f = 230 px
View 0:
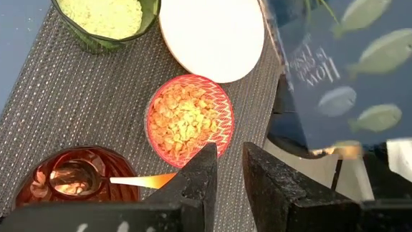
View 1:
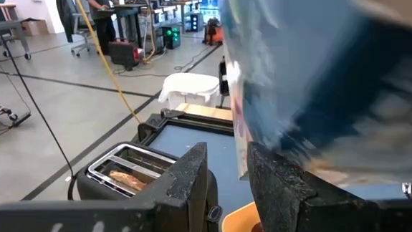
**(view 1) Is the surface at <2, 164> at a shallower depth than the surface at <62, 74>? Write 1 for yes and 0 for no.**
1

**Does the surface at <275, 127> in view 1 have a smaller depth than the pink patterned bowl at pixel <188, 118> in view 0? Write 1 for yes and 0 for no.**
1

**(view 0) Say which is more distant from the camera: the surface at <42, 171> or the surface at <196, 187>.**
surface at <42, 171>

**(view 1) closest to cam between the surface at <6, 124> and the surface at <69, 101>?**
surface at <6, 124>

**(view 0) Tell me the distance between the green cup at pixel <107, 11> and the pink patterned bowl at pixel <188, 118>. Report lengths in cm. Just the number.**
14

